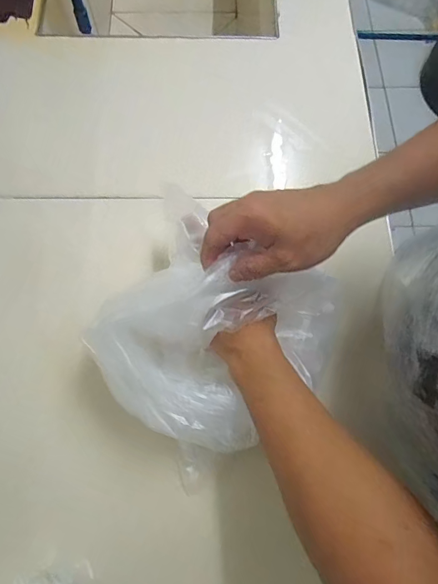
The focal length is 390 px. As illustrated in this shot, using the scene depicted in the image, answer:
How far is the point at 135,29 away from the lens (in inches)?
45.22

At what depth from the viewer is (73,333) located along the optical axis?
1.863 ft

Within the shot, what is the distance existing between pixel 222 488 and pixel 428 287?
0.394 metres

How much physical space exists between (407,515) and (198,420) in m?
0.182

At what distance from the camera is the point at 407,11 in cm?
187.2

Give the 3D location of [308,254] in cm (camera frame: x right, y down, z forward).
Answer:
(7.4, -3.3, 33.1)

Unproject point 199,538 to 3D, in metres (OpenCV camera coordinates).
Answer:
(-0.027, 0.301, 0.527)

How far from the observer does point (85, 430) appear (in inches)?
21.90

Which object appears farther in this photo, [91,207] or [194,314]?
[91,207]

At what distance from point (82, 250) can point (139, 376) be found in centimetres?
24.2

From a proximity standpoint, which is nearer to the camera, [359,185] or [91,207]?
[359,185]

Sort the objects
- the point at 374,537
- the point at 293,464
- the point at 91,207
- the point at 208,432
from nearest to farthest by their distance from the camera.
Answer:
the point at 374,537 → the point at 293,464 → the point at 208,432 → the point at 91,207

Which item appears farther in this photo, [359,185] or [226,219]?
[226,219]

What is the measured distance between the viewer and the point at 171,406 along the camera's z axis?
0.391 meters

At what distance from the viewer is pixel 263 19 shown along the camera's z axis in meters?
1.189

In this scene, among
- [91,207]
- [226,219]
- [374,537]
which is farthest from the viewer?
[91,207]

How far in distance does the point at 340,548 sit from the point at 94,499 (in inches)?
13.89

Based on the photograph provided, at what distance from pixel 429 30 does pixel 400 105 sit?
0.529 metres

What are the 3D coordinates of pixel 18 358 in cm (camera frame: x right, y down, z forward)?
(-27.4, 8.8, 53.9)

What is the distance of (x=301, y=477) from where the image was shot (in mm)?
308

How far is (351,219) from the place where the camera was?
0.324 meters

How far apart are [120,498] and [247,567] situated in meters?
0.173

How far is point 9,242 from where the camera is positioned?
527 millimetres
